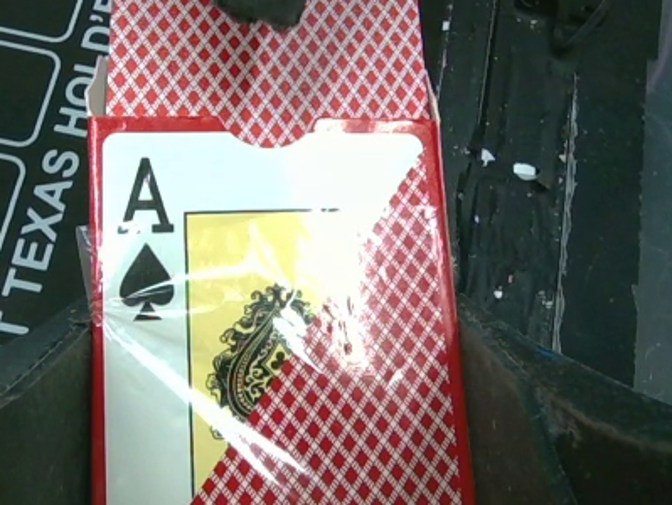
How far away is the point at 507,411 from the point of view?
0.096 meters

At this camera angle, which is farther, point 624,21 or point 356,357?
point 624,21

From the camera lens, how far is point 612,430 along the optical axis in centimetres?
6.9

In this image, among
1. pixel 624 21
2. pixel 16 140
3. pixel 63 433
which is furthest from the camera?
pixel 624 21

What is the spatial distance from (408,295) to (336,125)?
34 mm

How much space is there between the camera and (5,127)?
41.3 cm

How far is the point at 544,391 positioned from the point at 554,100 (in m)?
0.444

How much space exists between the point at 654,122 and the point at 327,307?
46.1 cm

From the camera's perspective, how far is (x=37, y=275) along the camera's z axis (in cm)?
39.6

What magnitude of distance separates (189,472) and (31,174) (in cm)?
35.9

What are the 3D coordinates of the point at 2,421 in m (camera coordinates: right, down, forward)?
(-0.039, 0.020, 0.076)

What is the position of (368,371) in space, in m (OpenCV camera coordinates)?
(0.005, 0.020, 0.115)

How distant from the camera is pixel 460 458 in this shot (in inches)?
4.52

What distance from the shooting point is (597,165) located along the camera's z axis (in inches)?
18.86

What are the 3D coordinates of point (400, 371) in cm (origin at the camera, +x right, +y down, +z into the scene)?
(1.1, 2.0, 11.6)

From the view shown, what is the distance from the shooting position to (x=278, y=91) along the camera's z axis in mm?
124

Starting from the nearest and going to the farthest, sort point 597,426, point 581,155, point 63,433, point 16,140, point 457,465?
point 597,426
point 63,433
point 457,465
point 16,140
point 581,155

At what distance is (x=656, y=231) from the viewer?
475 millimetres

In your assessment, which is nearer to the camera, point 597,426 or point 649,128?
point 597,426

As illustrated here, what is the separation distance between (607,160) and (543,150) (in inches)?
1.85

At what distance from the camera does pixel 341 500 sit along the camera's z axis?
11.0 centimetres

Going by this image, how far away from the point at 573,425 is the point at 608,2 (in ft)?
1.707

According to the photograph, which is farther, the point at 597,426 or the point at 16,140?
the point at 16,140
